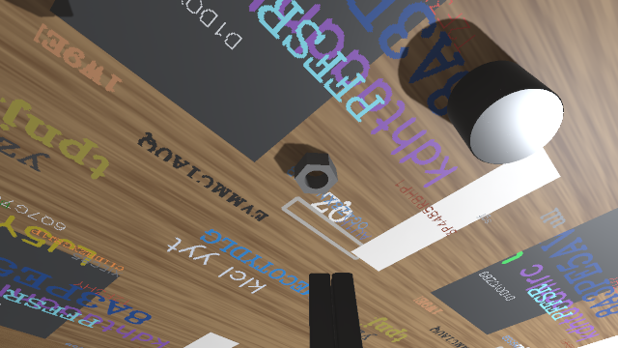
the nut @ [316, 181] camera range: 24.1 centimeters
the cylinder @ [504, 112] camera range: 17.6 centimeters
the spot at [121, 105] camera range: 20.6 centimeters
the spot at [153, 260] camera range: 30.2 centimeters
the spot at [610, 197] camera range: 26.9 centimeters
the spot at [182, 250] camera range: 29.5 centimeters
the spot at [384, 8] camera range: 17.5 centimeters
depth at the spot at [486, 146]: 18.9 centimeters
